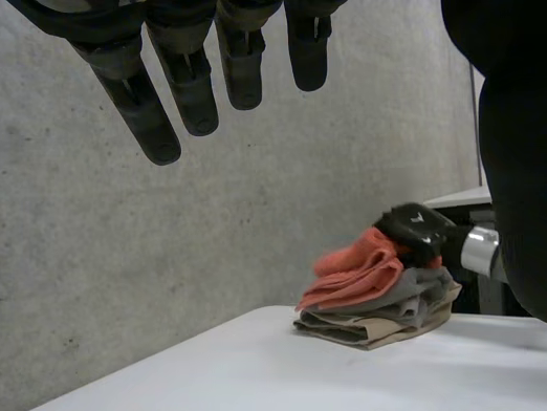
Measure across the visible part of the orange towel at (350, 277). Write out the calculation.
Actual span ≈ 20.7 cm
Opposite edges: (298, 309), (401, 246)
Span in pixels = √((401 − 298)² + (309 − 246)²) = 121 px
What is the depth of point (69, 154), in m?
0.65
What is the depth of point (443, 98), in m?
2.13
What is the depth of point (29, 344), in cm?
60.1
